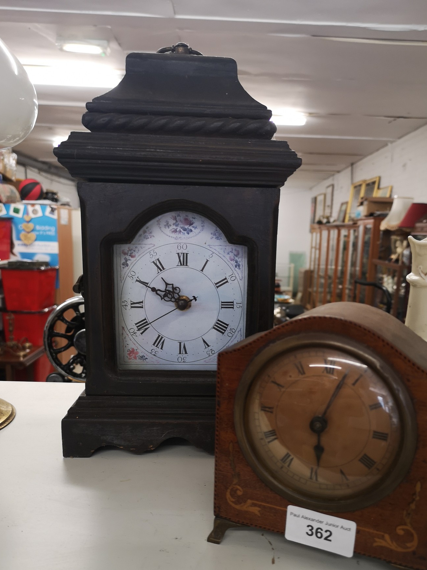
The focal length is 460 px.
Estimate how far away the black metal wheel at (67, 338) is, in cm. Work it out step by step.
Opposite edges: (73, 296), (76, 381)
Physical size ≈ 19.0 cm
Apparent size = sqrt((76 - 73)^2 + (381 - 296)^2) = 85 px
Distance from the camera = focal length * physical size / apparent size = 460 * 19.0 / 85 = 102.8 cm
